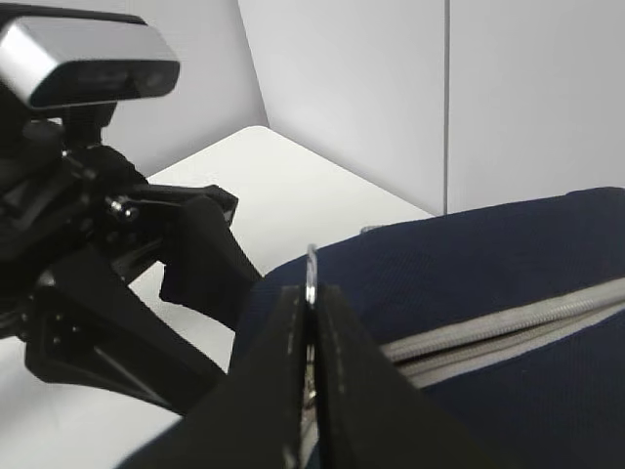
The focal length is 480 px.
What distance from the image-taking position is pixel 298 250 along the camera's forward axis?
55.9cm

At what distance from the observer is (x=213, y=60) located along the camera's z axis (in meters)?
0.745

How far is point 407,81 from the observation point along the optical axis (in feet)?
1.612

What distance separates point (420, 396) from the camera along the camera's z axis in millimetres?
73

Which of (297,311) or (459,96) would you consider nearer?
(297,311)

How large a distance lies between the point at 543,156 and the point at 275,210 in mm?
331

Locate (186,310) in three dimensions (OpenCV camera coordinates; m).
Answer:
(-0.139, 0.101, 0.518)

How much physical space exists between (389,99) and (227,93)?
1.140ft

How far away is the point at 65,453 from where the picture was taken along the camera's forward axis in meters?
0.413

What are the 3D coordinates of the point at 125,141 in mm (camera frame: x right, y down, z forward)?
(-283, -113, 720)

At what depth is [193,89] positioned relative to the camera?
0.747 metres

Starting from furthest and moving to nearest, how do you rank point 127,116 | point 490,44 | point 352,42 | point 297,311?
point 127,116
point 352,42
point 490,44
point 297,311

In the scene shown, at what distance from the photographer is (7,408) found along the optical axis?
46.0cm

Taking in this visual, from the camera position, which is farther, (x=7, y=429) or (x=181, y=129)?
(x=181, y=129)

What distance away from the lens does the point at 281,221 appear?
0.606m

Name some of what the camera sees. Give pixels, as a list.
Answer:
- ring (311, 262)

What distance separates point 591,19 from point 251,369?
34.3 cm

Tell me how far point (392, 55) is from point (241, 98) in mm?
375
